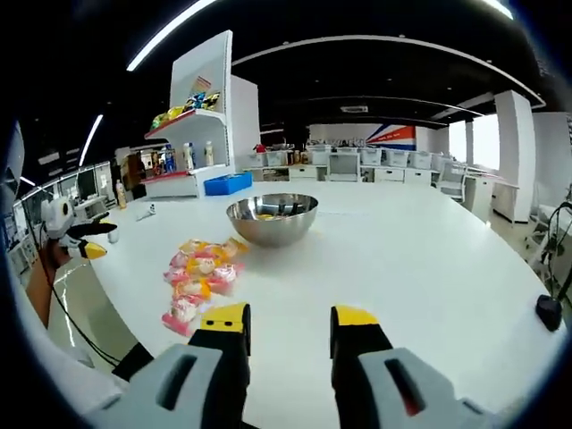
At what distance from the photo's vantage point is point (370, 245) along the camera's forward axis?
388 millimetres

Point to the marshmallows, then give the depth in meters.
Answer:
(198,277), 0.287 meters

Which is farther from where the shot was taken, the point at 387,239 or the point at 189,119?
the point at 189,119

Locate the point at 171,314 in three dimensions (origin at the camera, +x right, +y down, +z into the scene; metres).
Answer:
(-0.171, 0.136, 0.192)

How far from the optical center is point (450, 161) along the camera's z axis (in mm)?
1771

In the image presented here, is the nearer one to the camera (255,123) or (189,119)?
(189,119)

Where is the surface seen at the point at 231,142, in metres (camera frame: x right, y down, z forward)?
(-0.454, -0.526, 1.238)

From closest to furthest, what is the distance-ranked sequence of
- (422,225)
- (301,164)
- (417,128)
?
(422,225) < (301,164) < (417,128)

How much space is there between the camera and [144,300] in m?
0.226

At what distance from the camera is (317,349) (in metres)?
0.170

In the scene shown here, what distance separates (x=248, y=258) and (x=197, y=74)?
160.3cm

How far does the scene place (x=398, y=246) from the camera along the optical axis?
36.8 centimetres

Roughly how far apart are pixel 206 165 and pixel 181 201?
34.8 cm

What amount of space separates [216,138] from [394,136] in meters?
6.105

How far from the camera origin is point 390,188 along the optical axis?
93.6cm

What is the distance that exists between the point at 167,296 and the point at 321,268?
280mm

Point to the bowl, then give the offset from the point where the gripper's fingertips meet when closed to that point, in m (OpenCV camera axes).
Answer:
[268,236], offset (-0.059, -0.017, 0.213)

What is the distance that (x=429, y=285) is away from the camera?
0.770ft

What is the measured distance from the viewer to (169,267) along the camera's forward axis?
0.332 metres
